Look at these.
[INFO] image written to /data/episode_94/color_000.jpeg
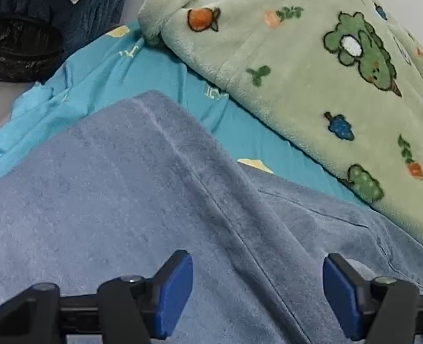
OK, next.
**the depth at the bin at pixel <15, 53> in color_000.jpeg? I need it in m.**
0.702

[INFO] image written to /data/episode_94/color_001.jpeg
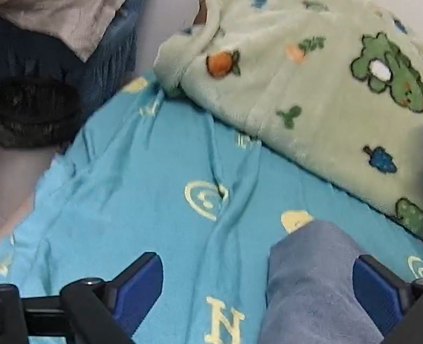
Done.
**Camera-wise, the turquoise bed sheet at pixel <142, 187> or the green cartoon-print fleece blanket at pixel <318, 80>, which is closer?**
turquoise bed sheet

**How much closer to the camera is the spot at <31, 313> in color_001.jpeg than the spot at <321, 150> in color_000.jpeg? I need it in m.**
0.501

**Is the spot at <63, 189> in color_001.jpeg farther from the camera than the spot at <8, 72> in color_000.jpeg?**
no

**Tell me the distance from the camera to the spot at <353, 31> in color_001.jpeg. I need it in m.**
0.667

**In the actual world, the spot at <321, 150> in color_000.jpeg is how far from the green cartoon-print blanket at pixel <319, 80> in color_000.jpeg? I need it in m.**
0.124

